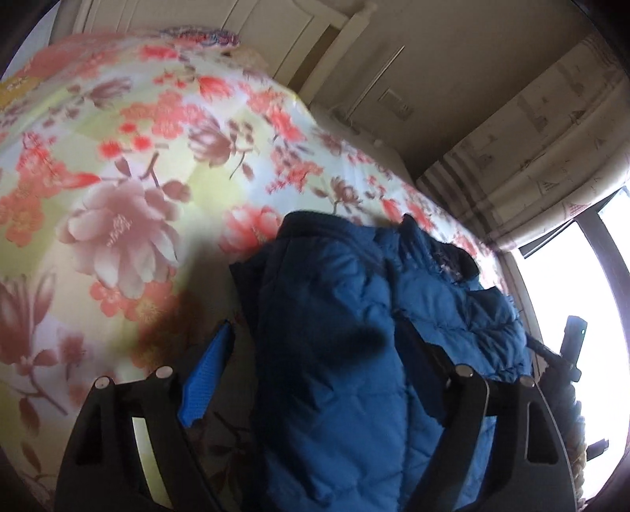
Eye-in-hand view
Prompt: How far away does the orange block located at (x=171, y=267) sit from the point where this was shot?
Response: I can't answer that: there isn't an orange block in the photo.

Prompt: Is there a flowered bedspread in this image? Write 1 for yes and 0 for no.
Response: 1

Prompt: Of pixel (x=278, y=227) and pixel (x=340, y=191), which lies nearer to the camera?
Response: The closer one is pixel (x=278, y=227).

